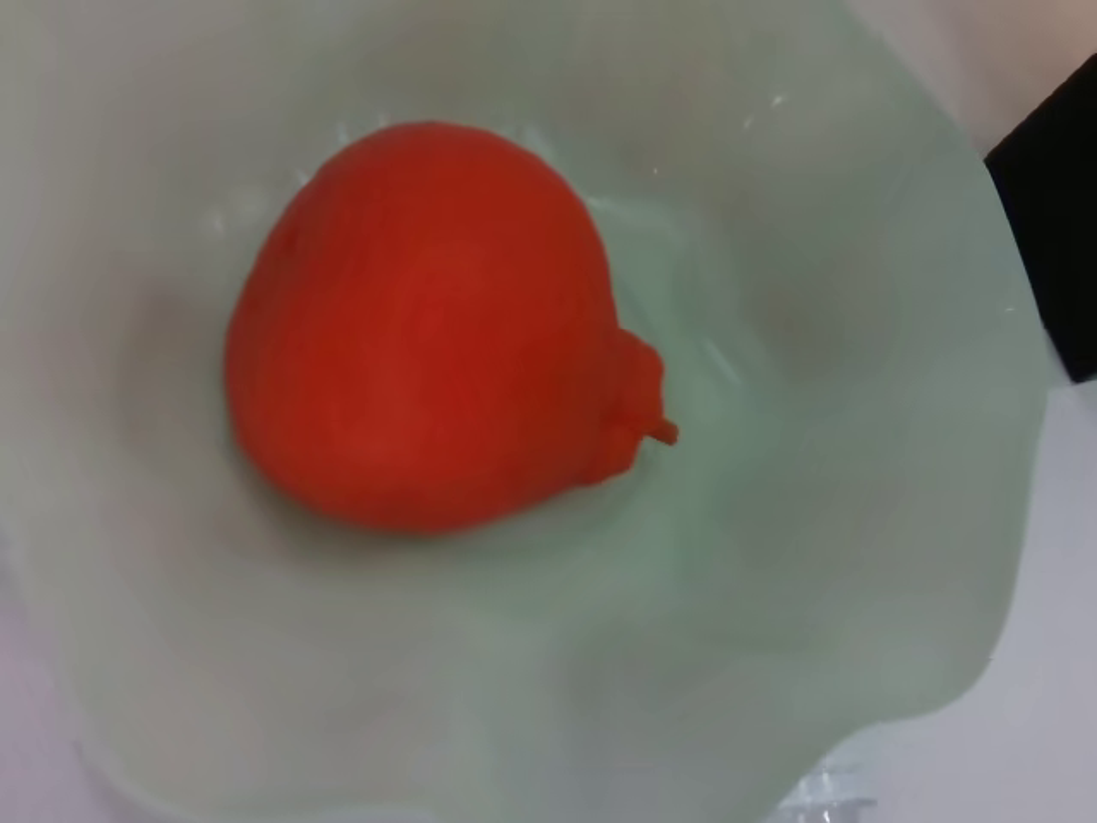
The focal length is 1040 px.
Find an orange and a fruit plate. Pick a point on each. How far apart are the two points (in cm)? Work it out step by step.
Orange: pixel (431, 352), depth ≈ 18.1 cm
Fruit plate: pixel (857, 568), depth ≈ 23.3 cm
Gap in the image plane ≈ 10.0 cm
Depth gap = 23.3 - 18.1 = 5.2 cm
Total distance = √(gap in the image plane² + depth gap²) = √(10.0² + 5.2²) = 11.3 cm
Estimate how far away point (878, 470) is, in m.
0.243
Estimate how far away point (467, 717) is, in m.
0.213
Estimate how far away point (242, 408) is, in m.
0.199
